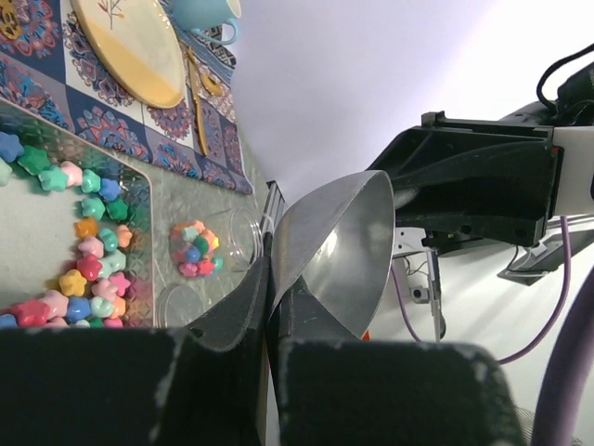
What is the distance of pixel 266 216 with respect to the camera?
85.8 centimetres

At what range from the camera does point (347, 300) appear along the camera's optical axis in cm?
20.8

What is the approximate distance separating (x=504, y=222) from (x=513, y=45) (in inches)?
26.48

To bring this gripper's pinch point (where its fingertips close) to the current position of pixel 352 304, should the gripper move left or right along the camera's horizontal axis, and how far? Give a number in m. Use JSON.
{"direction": "right", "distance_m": 0.038}

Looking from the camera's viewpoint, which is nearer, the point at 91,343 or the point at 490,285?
the point at 91,343

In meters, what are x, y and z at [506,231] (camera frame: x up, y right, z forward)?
(-0.004, 0.138, 0.236)

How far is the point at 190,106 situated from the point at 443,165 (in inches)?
19.60

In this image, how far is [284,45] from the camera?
756mm

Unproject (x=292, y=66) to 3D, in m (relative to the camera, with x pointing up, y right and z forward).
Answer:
(0.342, -0.006, 0.781)

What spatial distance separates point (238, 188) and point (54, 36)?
386 mm

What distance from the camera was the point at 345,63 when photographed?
76.8 cm

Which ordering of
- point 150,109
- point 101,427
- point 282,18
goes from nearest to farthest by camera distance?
point 101,427 < point 150,109 < point 282,18

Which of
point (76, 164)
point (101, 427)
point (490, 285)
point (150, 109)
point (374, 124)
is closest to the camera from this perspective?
point (101, 427)

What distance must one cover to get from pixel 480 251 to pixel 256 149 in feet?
2.487

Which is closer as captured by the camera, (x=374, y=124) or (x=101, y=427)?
(x=101, y=427)

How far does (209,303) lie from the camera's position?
54.0 centimetres

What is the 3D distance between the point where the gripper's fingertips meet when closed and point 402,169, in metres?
0.138

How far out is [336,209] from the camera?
143mm

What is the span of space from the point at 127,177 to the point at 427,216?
1.011ft

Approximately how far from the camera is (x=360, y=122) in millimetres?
845

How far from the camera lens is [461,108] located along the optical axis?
804mm

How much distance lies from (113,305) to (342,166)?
683 mm

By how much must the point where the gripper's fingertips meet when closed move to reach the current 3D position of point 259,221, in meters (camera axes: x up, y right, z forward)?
(0.026, -0.075, 0.659)

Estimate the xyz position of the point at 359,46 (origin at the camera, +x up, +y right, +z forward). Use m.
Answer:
(0.368, 0.132, 0.746)

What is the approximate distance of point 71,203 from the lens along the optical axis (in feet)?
1.123

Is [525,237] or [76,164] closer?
[525,237]

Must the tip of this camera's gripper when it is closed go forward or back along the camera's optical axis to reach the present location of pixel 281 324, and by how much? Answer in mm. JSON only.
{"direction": "back", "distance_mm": 66}
